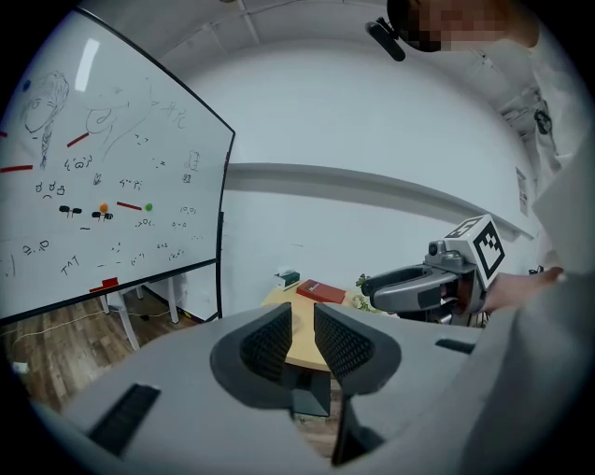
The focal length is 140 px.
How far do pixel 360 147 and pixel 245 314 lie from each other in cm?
92.1

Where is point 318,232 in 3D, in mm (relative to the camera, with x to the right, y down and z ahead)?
(135, -31, 920)

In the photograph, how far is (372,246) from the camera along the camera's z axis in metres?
0.871

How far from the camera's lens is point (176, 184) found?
0.500 meters

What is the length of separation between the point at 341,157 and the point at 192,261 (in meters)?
1.006

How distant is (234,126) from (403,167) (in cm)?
113.7

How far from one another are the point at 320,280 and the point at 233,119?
1317mm

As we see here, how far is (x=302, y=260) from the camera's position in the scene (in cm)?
94.8

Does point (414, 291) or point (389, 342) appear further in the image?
point (414, 291)

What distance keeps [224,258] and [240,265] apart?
0.495ft

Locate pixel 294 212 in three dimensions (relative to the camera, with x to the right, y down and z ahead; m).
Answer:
(-0.019, -0.170, 0.934)

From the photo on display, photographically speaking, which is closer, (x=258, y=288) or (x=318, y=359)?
(x=318, y=359)

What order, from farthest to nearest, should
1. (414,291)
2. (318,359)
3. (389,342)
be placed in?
(318,359) → (414,291) → (389,342)

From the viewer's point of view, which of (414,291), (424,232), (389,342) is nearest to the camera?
(389,342)

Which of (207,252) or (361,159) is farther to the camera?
(207,252)

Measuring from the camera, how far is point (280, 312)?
3.68 inches

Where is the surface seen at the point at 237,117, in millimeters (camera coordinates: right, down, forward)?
(-436, -874, 792)

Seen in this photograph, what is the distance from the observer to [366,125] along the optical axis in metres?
0.672

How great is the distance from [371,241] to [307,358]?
77.3cm

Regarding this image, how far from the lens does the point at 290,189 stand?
927mm

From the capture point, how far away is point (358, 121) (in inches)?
26.68

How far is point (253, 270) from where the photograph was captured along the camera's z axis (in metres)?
1.010

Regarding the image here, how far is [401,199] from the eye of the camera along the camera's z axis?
816 mm
